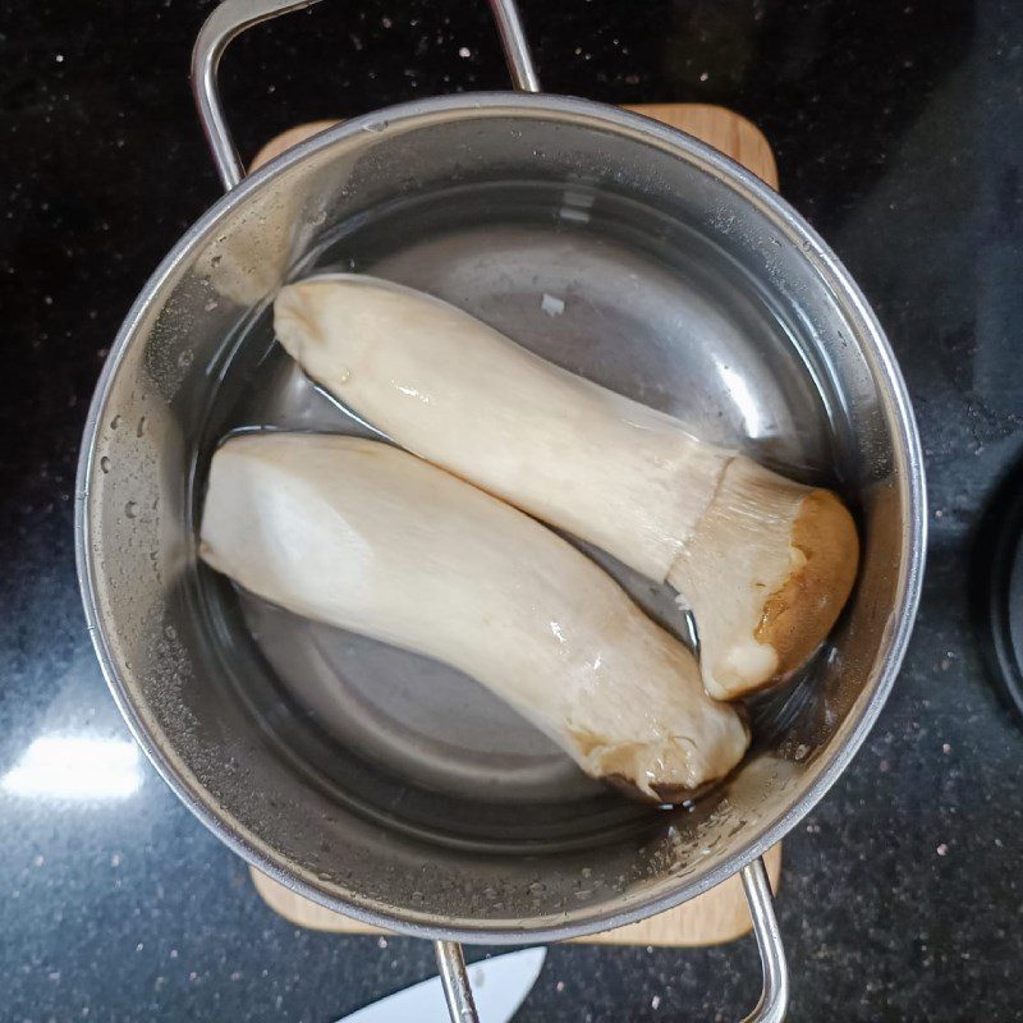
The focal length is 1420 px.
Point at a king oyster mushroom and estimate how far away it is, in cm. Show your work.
Position in the image: (591, 468)
Edge pixels: (284, 289), (836, 616)
Size in pixels = sqrt((836 - 284)^2 + (616 - 289)^2) = 642 px
Real size: about 17.4 cm
Depth = focal length * real size / size in pixels = 1420 * 17.4 / 642 = 38.5 cm
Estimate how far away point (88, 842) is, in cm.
42.6
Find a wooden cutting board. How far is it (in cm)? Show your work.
Position in the image: (730, 897)
Edge pixels: (590, 941), (647, 104)
Size in pixels = sqrt((647 - 590)^2 + (941 - 104)^2) = 839 px
Real size: about 23.3 cm
Depth = focal length * real size / size in pixels = 1420 * 23.3 / 839 = 39.4 cm
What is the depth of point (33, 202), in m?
0.428
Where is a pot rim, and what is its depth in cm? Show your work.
Position in the image: (822, 271)
Edge pixels: (266, 872), (765, 188)
Size in pixels = sqrt((765 - 266)^2 + (872 - 188)^2) = 847 px
Real size: about 20.5 cm
Depth = focal length * real size / size in pixels = 1420 * 20.5 / 847 = 34.4 cm
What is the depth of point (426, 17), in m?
0.421
